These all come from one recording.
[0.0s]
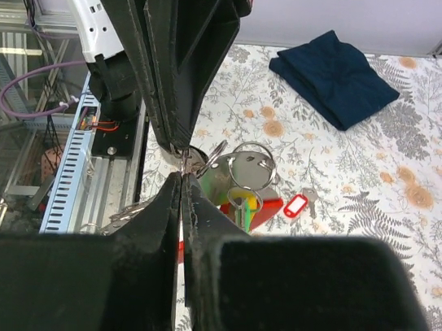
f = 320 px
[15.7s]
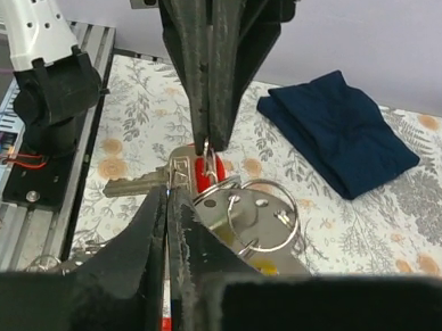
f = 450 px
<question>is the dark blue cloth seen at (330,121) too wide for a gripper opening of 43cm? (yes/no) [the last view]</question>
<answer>No</answer>
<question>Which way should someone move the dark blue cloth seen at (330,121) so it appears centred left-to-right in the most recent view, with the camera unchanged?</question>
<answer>left</answer>
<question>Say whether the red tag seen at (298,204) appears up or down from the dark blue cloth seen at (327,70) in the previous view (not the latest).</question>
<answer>down</answer>
